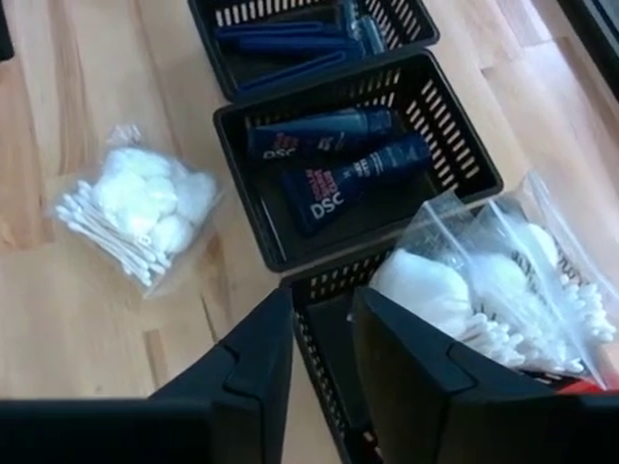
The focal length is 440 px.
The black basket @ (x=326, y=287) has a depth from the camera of 28 centimetres.
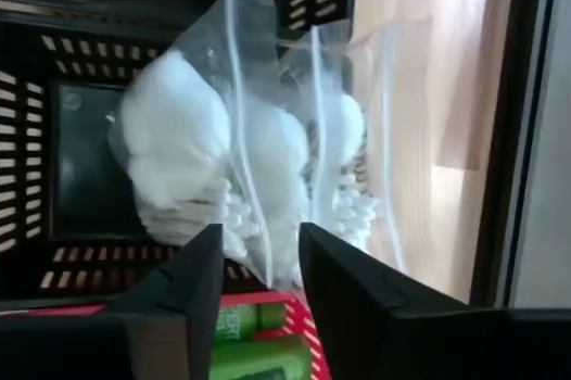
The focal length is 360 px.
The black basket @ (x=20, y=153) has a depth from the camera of 15 centimetres.
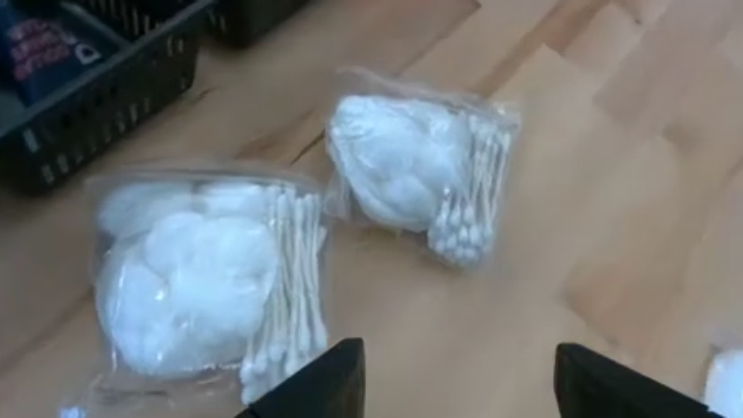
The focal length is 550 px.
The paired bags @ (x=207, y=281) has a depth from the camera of 19 centimetres.
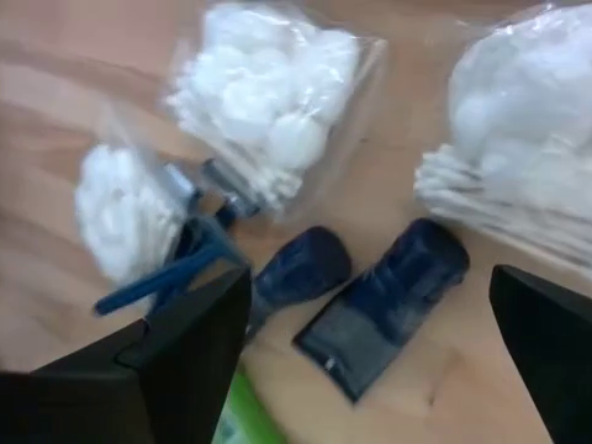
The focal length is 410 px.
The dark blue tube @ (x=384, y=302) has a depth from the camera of 17 centimetres.
